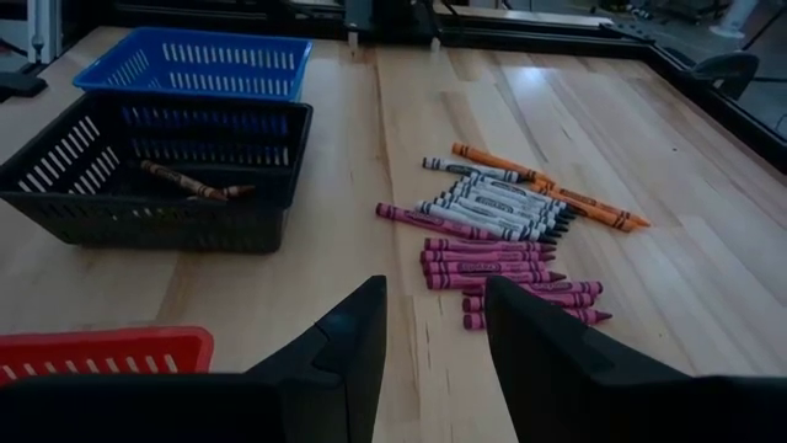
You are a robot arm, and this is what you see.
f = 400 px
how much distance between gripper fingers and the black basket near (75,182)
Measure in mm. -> 260 mm
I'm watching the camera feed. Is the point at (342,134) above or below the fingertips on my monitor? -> above
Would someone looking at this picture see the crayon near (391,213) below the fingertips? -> no
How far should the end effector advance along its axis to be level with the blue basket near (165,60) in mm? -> 294 mm
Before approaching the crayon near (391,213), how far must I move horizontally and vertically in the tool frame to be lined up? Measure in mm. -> left by 15 mm / down by 38 mm
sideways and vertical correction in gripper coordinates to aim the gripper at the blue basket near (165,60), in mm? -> left by 223 mm / up by 67 mm
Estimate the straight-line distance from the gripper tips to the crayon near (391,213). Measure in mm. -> 177 mm
